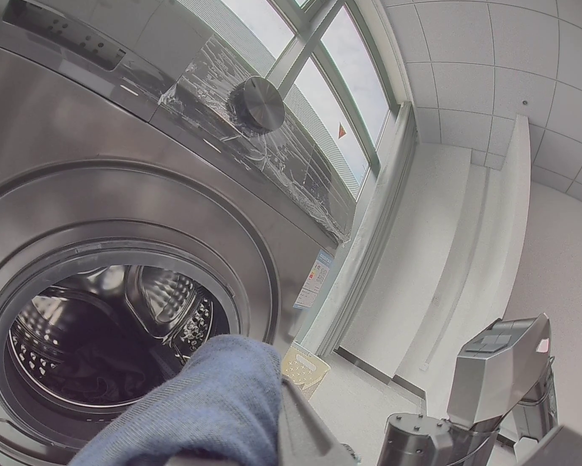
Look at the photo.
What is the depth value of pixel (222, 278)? Around 24.8 centimeters.
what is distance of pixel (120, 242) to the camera Somewhere near 15.5 centimeters.
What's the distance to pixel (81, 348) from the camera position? Maybe 27.0 centimeters.
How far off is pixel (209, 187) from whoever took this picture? Estimated at 20.6 centimeters.
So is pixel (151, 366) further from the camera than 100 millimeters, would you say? yes
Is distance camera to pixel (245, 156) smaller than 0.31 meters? yes
